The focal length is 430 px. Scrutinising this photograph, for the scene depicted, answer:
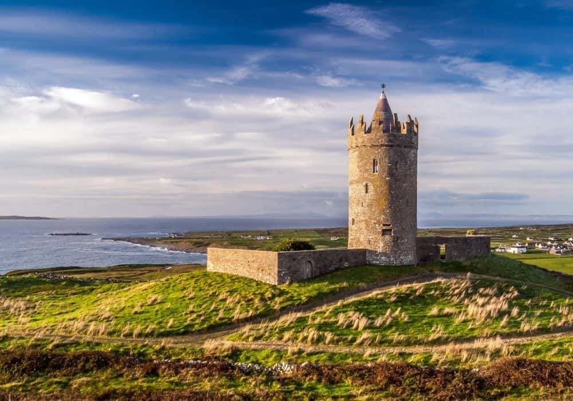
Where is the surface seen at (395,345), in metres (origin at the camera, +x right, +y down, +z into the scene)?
(4.92, 6.55, 19.44)

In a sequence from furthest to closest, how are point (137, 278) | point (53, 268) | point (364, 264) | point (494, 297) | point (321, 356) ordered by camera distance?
point (53, 268)
point (137, 278)
point (364, 264)
point (494, 297)
point (321, 356)

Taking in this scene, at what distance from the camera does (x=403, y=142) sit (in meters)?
32.6

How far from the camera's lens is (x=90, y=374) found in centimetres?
1634

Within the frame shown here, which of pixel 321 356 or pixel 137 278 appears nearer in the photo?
pixel 321 356

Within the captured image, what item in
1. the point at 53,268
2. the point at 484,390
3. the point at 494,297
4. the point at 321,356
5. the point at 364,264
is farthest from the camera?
the point at 53,268

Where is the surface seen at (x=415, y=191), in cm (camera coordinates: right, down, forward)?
(999, -73, 3334)

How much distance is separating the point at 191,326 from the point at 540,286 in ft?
78.7

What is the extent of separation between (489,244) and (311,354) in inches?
990

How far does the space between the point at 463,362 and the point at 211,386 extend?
9749 mm

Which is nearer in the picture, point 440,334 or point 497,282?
point 440,334

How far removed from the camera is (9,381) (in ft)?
51.8

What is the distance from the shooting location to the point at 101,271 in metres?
71.1

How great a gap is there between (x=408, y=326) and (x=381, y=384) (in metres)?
7.11

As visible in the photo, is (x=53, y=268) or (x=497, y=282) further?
(x=53, y=268)

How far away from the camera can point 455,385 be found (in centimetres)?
1440

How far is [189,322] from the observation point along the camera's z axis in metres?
22.3

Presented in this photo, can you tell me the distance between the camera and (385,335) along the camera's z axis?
2022 cm

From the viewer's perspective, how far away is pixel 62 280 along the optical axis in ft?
128

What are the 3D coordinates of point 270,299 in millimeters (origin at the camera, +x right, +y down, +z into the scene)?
(-942, 5703, 24766)

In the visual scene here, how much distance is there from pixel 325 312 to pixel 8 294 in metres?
26.4

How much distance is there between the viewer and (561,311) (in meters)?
23.6

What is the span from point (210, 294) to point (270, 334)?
289 inches
